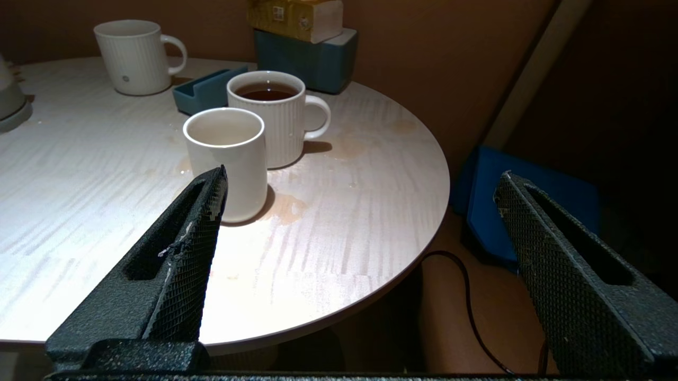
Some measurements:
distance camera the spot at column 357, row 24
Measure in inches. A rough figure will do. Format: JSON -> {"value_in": 27}
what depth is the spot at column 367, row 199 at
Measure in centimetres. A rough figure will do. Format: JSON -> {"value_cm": 40}
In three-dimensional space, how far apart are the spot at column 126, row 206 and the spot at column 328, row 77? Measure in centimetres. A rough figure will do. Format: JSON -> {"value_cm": 38}
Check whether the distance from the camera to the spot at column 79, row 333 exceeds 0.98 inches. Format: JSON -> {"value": true}
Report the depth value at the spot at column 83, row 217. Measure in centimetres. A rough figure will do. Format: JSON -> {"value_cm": 36}
